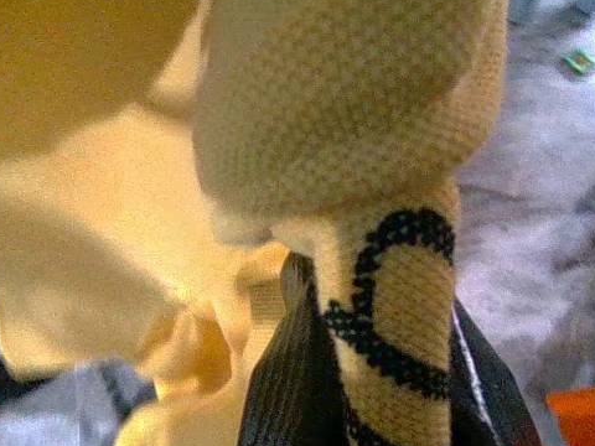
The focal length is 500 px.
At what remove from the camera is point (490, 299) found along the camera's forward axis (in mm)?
873

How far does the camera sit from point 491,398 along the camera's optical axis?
62mm

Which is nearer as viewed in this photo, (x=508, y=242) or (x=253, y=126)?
(x=253, y=126)

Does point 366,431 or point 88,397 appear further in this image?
point 88,397

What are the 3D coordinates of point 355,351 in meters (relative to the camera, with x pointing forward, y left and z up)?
(0.056, -0.006, -0.014)

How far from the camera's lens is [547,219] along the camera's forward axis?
96.4 cm

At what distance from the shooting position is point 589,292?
2.934 ft

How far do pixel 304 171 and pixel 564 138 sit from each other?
1191mm

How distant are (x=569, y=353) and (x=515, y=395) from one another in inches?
35.92

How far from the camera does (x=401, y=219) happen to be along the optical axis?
54 mm

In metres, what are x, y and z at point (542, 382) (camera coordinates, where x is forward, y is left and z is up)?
(0.812, -0.410, -0.267)

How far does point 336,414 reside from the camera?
0.061 m

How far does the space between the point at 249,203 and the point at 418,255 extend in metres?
0.022

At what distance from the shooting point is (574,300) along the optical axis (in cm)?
88.5

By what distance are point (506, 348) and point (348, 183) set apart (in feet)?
2.892

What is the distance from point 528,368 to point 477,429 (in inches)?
34.53

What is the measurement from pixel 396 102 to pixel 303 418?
3.7 centimetres

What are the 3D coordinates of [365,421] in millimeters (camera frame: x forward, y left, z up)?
(56, -8, -22)

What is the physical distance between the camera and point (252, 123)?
5.9cm

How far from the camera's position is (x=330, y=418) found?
0.060 m

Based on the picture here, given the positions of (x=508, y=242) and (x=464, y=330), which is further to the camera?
(x=508, y=242)
